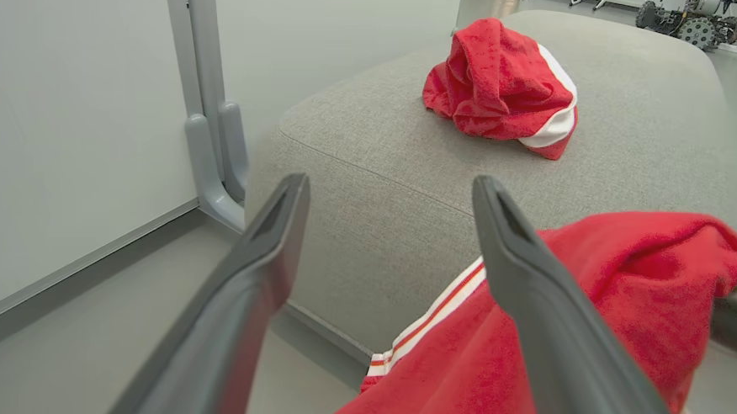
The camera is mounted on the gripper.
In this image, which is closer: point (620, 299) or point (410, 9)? point (620, 299)
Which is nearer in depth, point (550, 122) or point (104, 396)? point (550, 122)
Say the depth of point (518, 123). 376mm
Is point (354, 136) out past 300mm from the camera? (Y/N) Y
